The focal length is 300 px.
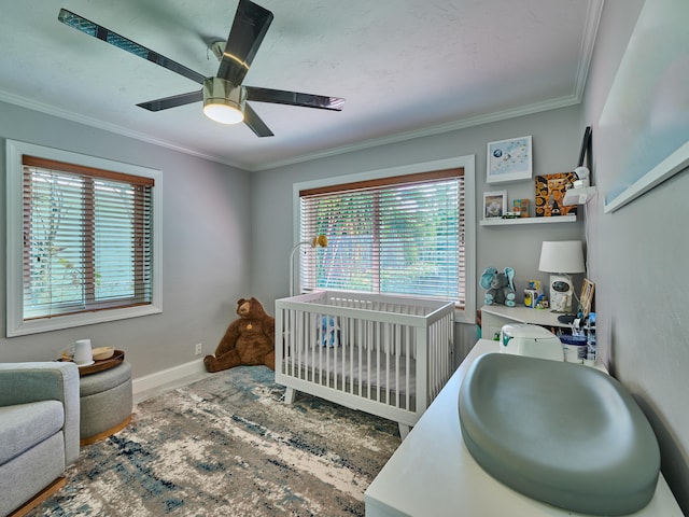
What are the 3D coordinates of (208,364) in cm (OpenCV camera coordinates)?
(-143, 111, 318)

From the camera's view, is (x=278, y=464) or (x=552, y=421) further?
(x=278, y=464)

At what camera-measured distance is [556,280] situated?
79.9 inches

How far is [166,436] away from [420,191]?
2734mm

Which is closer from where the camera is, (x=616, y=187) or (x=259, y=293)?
(x=616, y=187)

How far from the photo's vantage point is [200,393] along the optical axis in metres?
2.69

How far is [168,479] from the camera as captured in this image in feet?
5.46

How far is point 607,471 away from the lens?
21.9 inches

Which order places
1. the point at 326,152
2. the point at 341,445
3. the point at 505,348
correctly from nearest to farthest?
1. the point at 505,348
2. the point at 341,445
3. the point at 326,152

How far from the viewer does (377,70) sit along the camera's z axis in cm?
182

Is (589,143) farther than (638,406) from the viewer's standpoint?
Yes

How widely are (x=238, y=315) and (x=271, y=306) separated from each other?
1.49 feet

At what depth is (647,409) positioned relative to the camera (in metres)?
0.75

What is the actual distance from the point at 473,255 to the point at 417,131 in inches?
47.3

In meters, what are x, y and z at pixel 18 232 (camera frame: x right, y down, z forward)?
(-2.31, -0.19, 2.15)

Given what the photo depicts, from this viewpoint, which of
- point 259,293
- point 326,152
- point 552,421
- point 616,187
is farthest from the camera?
point 259,293

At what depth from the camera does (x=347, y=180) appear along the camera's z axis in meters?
3.16

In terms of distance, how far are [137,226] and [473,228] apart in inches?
119

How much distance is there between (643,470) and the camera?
1.80ft

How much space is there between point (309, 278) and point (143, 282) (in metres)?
1.64

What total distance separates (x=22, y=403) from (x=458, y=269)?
295cm

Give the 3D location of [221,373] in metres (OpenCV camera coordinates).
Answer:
(-1.29, 1.20, 3.17)

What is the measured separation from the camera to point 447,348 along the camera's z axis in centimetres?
228
